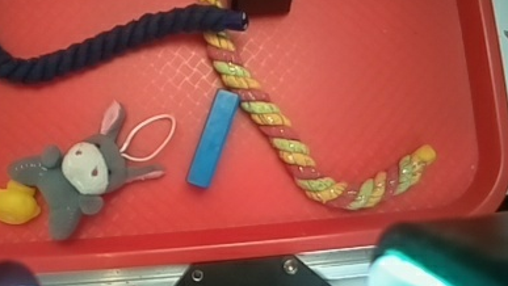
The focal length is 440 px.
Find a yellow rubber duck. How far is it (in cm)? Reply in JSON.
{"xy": [15, 201], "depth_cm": 27.5}
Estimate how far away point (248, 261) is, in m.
0.28
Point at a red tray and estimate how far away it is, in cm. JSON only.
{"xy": [474, 78], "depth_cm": 30.0}
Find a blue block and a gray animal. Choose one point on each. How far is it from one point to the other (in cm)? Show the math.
Blue block: pixel (211, 141), depth ≈ 27.7 cm
Gray animal: pixel (82, 171), depth ≈ 26.6 cm
Gap across the image ≈ 8.2 cm
Depth gap = 27.7 - 26.6 = 1.1 cm
Straight-line distance = √(gap across the image² + depth gap²) = √(8.2² + 1.1²) = 8.3 cm
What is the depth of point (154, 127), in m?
0.29
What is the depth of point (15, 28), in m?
0.30
